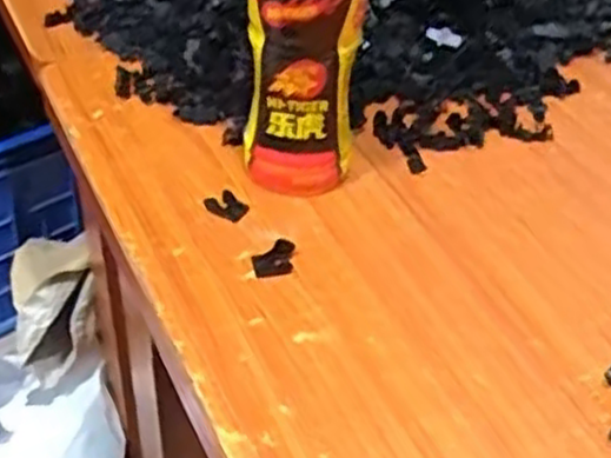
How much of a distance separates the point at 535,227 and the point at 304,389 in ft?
0.658

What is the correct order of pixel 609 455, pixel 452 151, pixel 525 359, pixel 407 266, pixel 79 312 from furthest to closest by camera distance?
pixel 79 312 > pixel 452 151 > pixel 407 266 > pixel 525 359 > pixel 609 455

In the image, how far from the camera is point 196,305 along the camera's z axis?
50.2 cm

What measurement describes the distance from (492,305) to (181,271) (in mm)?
180

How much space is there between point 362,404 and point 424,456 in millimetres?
42

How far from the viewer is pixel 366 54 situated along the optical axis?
0.669m

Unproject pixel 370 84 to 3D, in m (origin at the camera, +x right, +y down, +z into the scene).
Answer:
(0.046, -0.104, 0.670)

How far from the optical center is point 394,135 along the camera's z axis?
25.30 inches

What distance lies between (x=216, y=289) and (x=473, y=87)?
0.932 feet

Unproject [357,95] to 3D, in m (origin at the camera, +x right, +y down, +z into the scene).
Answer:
(0.037, -0.096, 0.667)

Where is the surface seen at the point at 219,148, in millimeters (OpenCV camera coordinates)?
(-59, -54, 618)

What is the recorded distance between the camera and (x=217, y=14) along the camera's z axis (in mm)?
673

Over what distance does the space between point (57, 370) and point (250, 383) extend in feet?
2.062

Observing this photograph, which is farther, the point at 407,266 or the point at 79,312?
the point at 79,312

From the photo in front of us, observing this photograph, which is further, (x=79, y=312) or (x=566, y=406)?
(x=79, y=312)

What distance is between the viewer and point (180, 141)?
62.4 centimetres

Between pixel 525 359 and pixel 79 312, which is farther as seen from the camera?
pixel 79 312

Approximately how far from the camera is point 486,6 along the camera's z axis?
2.319 feet

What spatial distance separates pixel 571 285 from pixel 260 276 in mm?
181

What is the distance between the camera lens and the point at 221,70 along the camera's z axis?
656 mm

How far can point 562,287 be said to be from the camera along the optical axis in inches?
21.12

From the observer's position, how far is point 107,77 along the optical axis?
2.218 ft

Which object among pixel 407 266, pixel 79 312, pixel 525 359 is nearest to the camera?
pixel 525 359
